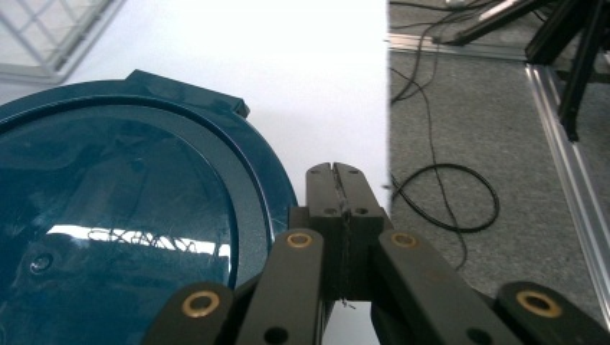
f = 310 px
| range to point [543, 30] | 110 cm |
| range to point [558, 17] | 104 cm |
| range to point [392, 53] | 121 cm |
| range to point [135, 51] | 24 cm |
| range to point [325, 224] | 8 cm |
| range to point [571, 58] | 119 cm |
